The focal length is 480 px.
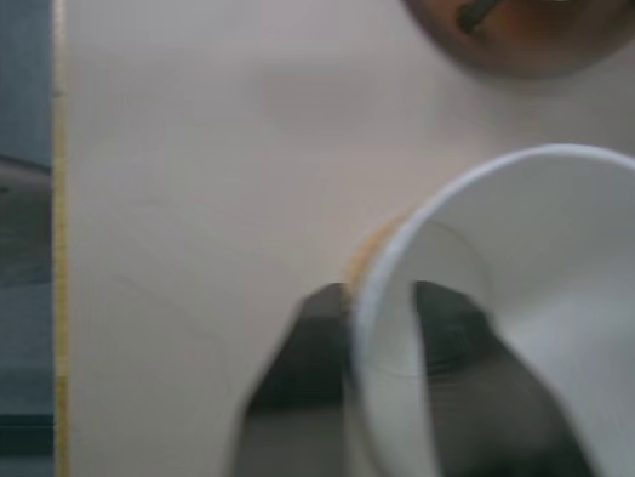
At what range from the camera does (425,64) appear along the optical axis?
165 millimetres

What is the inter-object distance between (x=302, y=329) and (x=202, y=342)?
0.088 m

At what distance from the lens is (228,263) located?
158 millimetres

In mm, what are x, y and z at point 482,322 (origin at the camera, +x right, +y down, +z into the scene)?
(26, 13, 75)

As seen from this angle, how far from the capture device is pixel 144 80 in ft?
0.503

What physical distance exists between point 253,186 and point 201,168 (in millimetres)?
18

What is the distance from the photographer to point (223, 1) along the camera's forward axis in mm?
155

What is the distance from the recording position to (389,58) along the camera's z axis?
163 millimetres

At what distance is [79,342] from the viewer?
0.153 metres

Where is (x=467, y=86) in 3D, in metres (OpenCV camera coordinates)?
(0.053, -0.053, 0.167)

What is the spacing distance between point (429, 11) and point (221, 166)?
0.088m

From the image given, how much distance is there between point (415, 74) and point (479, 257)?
7.0 centimetres

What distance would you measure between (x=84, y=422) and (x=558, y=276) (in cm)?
15.0

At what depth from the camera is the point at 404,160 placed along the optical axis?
0.165 meters

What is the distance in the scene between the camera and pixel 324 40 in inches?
6.30

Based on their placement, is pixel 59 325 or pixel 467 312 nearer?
pixel 467 312

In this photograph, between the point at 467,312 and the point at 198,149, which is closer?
the point at 467,312

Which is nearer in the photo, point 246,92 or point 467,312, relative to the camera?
point 467,312

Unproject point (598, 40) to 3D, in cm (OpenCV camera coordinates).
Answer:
(10.2, -7.2, 17.1)

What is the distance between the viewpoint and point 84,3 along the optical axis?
15.0 cm
